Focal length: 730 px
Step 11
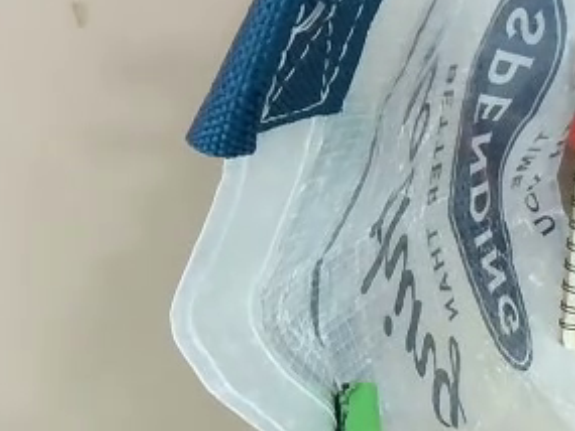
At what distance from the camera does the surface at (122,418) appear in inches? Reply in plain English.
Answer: It's 14 in away.
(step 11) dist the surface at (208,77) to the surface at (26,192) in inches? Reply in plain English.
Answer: Estimated: 4 in.
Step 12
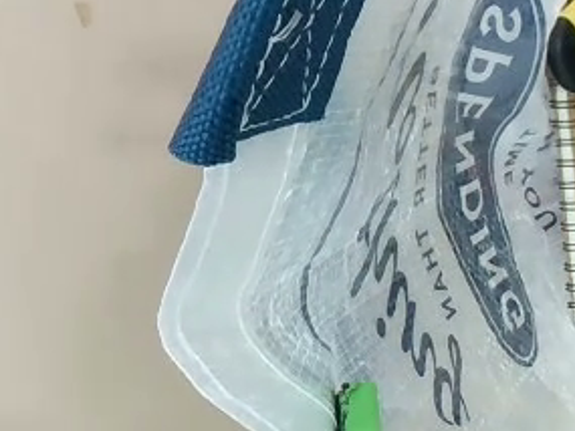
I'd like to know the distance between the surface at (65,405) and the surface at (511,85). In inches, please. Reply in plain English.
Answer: Straight line: 11 in.
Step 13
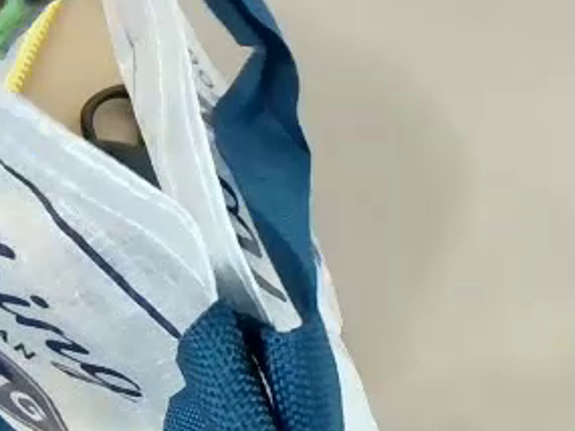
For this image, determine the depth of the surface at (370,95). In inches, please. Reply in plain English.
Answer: 16 in, roughly.
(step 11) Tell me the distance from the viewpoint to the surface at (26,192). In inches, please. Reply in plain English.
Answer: Estimated at 14 in.
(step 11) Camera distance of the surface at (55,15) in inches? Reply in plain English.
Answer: Looks like 13 in.
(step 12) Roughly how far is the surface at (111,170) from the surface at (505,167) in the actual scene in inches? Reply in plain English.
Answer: Somewhere around 8 in.
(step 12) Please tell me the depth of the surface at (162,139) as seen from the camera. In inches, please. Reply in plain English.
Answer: The surface at (162,139) sits about 14 in away.
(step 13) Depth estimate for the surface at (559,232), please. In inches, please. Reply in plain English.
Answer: Its depth is about 17 in.
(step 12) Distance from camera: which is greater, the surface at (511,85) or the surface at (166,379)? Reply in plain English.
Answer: That's the surface at (166,379).
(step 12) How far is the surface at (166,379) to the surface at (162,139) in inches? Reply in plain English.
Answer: approx 5 in
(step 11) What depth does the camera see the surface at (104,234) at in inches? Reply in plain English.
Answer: The depth is 14 in.
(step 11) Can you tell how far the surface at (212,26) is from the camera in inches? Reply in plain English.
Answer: Somewhere near 13 in.
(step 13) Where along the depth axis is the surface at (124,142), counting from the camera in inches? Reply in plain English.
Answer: Maybe 15 in.
